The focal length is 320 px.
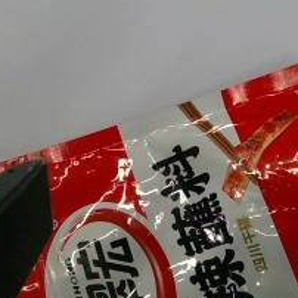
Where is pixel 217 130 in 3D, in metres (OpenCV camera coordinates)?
(0.035, -0.009, 0.163)

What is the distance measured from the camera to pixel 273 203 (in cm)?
14.8

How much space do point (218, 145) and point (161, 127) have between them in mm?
32

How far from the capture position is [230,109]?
6.54 inches

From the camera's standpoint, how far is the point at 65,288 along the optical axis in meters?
0.159

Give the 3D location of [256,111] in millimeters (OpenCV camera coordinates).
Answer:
(54, -19, 162)

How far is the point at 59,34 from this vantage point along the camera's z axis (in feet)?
0.673

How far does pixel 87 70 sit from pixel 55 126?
0.040 metres

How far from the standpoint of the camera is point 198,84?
187 mm

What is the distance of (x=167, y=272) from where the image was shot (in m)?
0.157

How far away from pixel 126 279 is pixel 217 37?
14.6 centimetres

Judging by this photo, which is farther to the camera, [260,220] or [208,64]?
[208,64]

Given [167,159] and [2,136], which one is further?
[2,136]

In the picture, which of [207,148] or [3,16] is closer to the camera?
[207,148]

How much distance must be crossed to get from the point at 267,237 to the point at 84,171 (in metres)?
0.097

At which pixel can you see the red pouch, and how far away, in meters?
[193,222], 0.161 meters

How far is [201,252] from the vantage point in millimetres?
157

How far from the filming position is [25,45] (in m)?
0.206
